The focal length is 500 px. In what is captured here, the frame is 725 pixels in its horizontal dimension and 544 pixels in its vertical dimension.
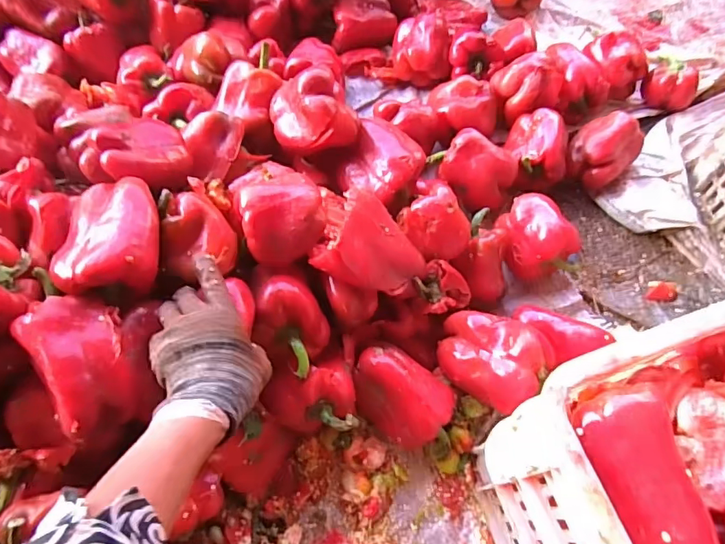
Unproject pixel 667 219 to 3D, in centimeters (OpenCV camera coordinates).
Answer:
(42.8, -7.3, 70.9)

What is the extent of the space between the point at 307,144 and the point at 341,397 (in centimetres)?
29.9

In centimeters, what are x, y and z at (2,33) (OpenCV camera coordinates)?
(-57.5, -38.1, 77.7)

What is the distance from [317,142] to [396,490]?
1.350 feet

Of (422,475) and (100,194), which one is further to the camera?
(422,475)

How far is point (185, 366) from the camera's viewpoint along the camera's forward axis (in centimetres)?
40.5

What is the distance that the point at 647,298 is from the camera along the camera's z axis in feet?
2.213

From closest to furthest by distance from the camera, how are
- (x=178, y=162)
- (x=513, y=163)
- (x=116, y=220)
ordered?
(x=116, y=220) < (x=178, y=162) < (x=513, y=163)

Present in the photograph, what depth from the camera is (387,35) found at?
85.5 cm

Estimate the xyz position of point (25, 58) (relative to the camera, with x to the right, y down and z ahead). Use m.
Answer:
(-0.519, -0.327, 0.748)

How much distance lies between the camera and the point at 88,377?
1.343 feet

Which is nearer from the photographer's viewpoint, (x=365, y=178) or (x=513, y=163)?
(x=365, y=178)

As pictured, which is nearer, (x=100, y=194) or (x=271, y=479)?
(x=100, y=194)

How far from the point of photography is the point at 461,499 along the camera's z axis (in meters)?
0.557

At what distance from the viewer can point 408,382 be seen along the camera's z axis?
523 mm

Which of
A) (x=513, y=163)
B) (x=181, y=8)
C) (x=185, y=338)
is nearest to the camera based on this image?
(x=185, y=338)

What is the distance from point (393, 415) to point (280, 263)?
0.679 ft

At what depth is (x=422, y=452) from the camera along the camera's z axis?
0.583 meters

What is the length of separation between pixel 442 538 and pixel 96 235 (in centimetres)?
47.1

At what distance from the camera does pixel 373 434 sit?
0.583 meters

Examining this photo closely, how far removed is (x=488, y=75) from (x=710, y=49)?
17.41 inches

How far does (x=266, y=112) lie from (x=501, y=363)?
41.8cm

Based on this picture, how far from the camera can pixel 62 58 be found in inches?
29.64
